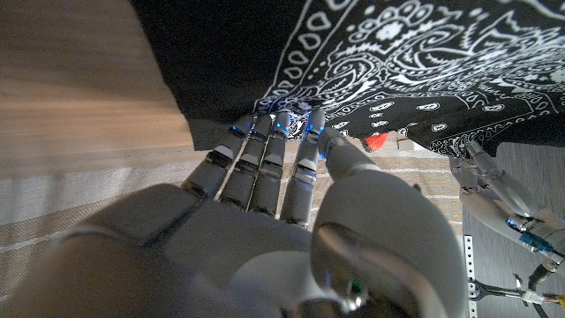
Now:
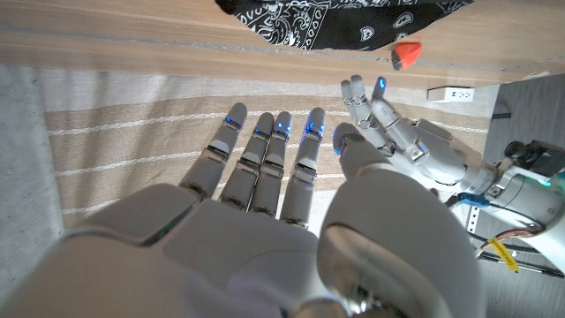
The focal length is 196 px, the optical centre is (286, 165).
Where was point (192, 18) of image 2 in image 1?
[142, 147]
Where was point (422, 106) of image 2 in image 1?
[395, 156]
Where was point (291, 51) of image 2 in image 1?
hidden
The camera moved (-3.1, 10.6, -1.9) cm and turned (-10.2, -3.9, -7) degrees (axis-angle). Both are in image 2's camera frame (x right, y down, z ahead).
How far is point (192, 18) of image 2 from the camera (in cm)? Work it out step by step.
In image 1: (142, 147)
Lens distortion: small, but non-square pixels can throw off triangulation
Estimated depth ≈ 28.3 cm
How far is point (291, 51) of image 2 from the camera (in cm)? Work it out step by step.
In image 1: hidden, so can't triangulate
Estimated depth ≈ 40.4 cm
